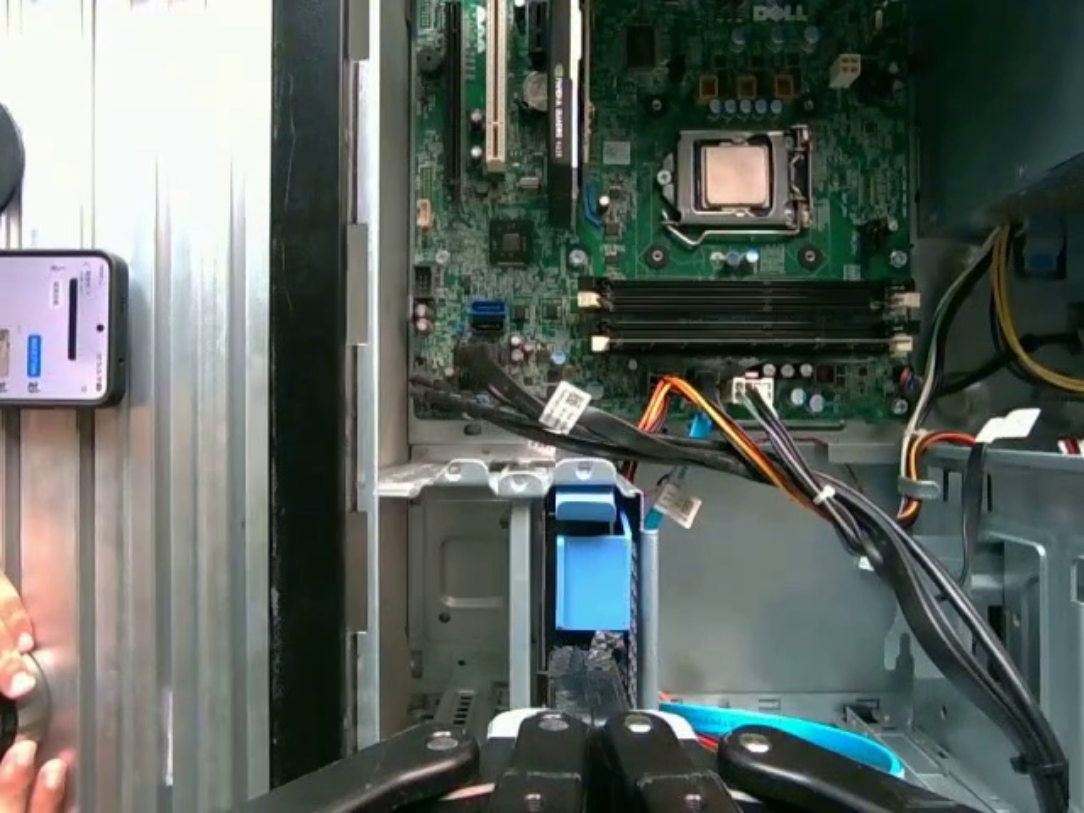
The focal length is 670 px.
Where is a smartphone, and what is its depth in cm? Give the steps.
Pixel: (60, 327)
Edge pixels: (63, 251), (63, 405)
Size in the image = 405 - 251 = 154 px
True size ≈ 7.8 cm
Distance = focal length · true size / size in the image = 670 · 7.8 / 154 = 33.9 cm
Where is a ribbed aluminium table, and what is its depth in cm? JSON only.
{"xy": [188, 561], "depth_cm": 34.5}
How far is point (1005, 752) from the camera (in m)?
0.268
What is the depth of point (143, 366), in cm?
34.5
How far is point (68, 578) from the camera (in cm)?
34.6
